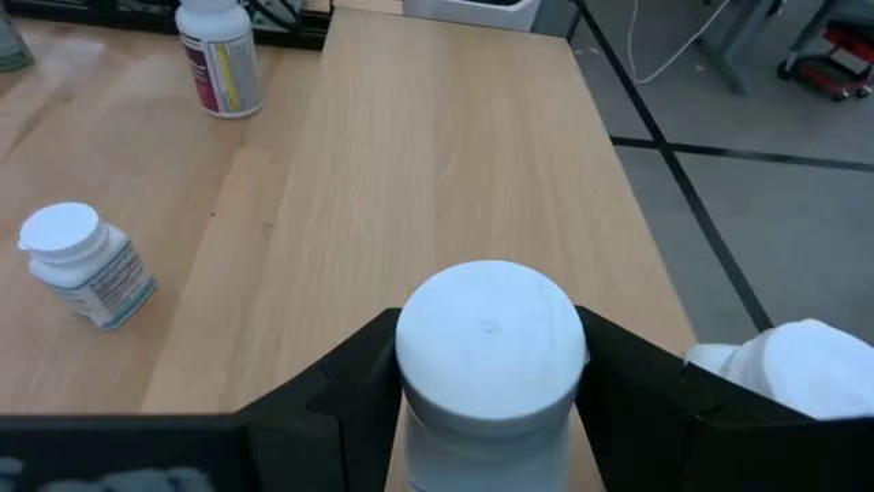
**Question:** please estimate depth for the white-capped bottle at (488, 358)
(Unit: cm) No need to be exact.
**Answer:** approx. 8cm

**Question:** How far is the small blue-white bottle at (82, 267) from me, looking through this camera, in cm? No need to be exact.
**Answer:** approx. 27cm

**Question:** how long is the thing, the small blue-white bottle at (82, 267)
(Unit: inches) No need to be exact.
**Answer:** approx. 3in

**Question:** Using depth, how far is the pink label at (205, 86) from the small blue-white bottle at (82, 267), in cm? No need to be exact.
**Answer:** approx. 25cm

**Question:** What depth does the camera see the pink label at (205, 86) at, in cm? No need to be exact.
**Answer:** approx. 44cm

